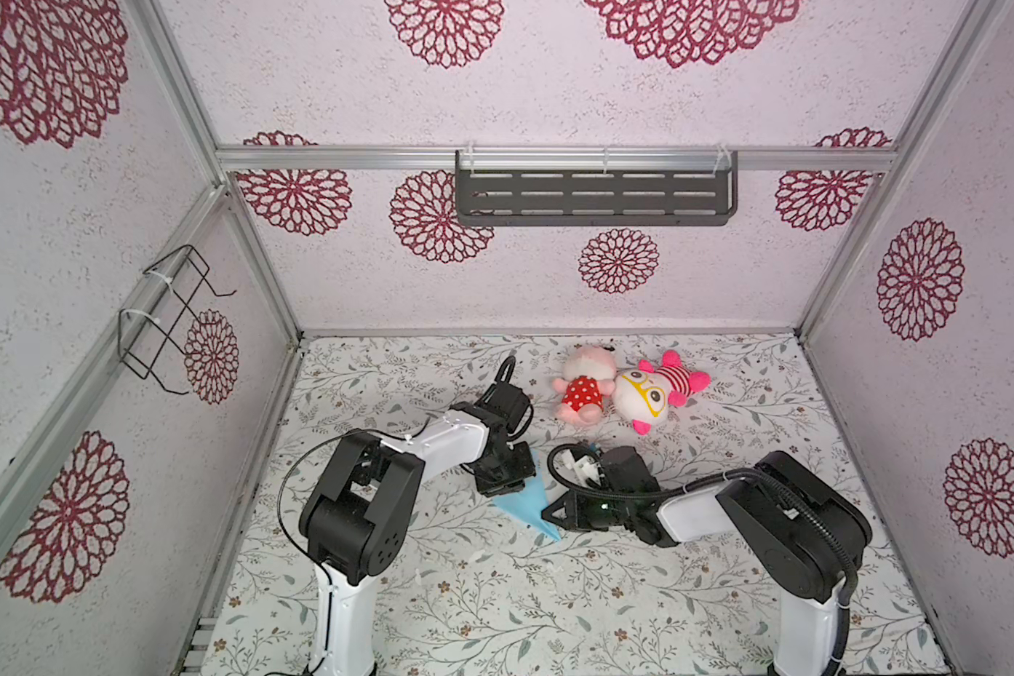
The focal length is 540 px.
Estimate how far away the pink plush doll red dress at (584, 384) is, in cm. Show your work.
Endpoints: (565, 422), (602, 347)
Real size ≈ 17.5 cm
Size in the image = √((602 - 565)² + (422 - 347)²) = 84 px
Distance from the camera = focal length · real size / size in the image = 540 · 17.5 / 84 = 112.5 cm
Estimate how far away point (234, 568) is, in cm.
90.5
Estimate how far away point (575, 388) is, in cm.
106.2
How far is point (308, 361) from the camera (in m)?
1.194
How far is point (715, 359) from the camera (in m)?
1.194
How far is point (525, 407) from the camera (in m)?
0.855
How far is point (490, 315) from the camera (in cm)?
125.9
